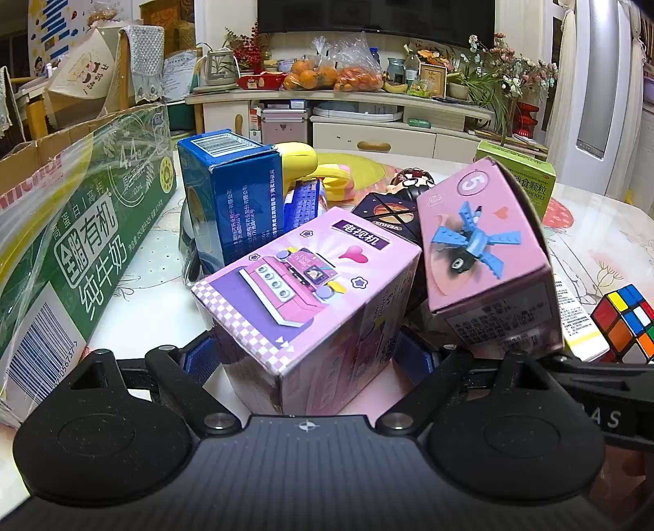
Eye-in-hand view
<question>I want to know how far the surface at x=268, y=123 is from the camera.</question>
<answer>1158 millimetres</answer>
<question>Which of the surface at x=283, y=37 or the surface at x=395, y=527 is the shorter distance from the camera?</question>
<answer>the surface at x=395, y=527</answer>
<question>What's the z-distance of the surface at x=369, y=144 from the camera?</question>
<answer>1132 millimetres</answer>
<question>Using depth, how far is the surface at x=268, y=123 from the surface at x=391, y=118?</question>
<answer>485 millimetres</answer>
<question>The surface at x=174, y=59 is how far from the camera?</question>
<answer>1188 millimetres</answer>
<question>How much distance separates the camera from the surface at x=146, y=61?</question>
<answer>1151 millimetres</answer>
